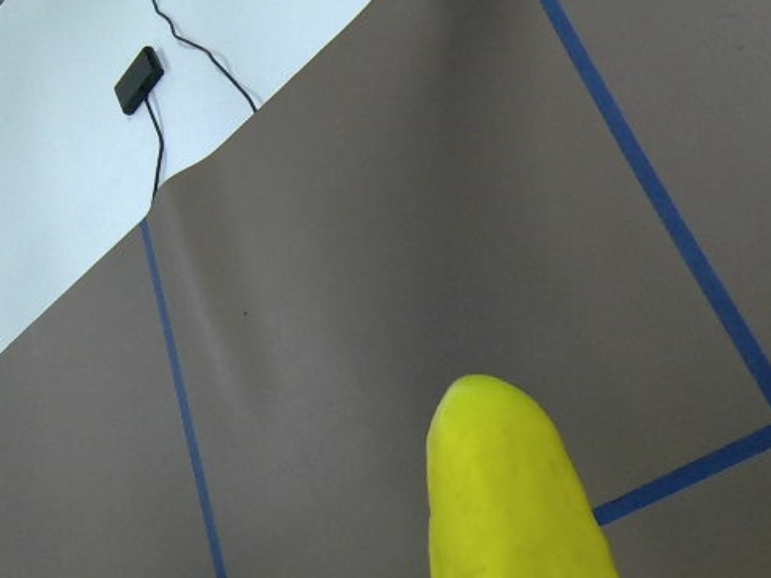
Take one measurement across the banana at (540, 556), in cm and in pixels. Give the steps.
Real size: about 4.2 cm
Opposite edges: (431, 572), (607, 547)
Apparent size = sqrt((607 - 431)^2 + (572 - 547)^2) = 178 px
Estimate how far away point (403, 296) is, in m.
0.485
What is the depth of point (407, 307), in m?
0.482
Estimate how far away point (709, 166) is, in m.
0.387
